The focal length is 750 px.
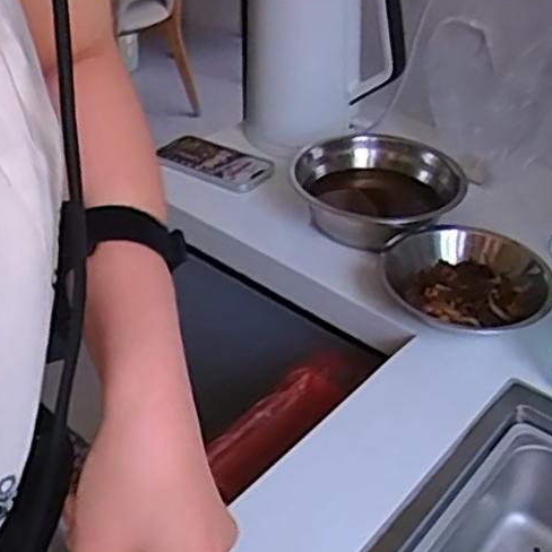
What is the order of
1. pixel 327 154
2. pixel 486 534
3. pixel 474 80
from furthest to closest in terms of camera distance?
pixel 474 80
pixel 327 154
pixel 486 534

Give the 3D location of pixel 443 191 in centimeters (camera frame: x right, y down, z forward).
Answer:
(19.4, -9.7, 84.7)

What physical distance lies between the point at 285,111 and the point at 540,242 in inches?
14.09

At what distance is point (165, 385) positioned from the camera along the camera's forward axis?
14.35 inches

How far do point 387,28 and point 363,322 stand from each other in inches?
14.47

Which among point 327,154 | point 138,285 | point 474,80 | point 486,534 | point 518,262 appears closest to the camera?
point 138,285

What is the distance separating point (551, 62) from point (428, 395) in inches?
18.01

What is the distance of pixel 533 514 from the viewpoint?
644 millimetres

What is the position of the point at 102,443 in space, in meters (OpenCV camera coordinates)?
(-0.079, 0.077, 0.352)

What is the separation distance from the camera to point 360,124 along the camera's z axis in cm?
98.5

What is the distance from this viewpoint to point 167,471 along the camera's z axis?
1.170 feet

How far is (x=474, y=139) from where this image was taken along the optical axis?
93.0cm

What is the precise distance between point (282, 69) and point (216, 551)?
69.6cm

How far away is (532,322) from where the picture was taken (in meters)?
0.675

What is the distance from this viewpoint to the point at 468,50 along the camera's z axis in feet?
3.126

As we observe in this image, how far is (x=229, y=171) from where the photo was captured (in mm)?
925

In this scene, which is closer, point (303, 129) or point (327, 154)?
point (327, 154)

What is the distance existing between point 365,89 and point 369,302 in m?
0.330

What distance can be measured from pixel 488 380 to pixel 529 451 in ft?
0.240

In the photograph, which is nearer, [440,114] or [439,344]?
[439,344]

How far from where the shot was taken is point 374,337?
743 mm

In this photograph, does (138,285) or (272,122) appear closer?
(138,285)

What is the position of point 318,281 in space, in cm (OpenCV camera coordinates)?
(4.4, 0.5, 77.3)
